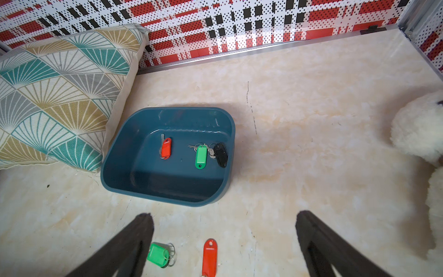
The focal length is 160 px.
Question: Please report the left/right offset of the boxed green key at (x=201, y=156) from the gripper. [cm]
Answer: 4.8 centimetres to the left

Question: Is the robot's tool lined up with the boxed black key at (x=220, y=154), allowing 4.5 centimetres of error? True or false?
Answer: False

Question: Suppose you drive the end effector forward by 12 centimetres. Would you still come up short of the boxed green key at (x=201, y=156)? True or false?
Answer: True

